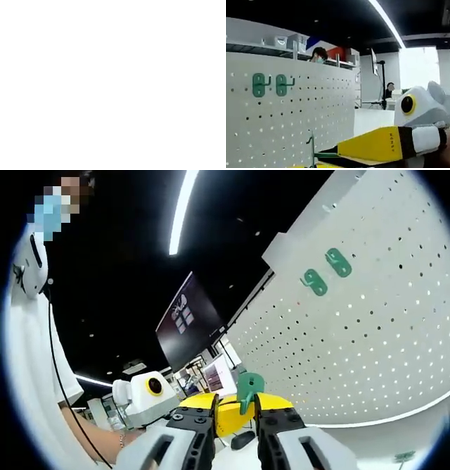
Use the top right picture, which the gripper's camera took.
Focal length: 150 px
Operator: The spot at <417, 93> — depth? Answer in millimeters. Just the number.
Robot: 178
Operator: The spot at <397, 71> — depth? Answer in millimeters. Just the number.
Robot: 5287
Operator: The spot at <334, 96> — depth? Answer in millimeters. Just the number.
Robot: 437
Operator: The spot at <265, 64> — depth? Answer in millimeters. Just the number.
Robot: 249
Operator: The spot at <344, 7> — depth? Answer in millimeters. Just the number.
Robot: 3079
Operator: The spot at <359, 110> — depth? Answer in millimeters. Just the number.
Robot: 1957
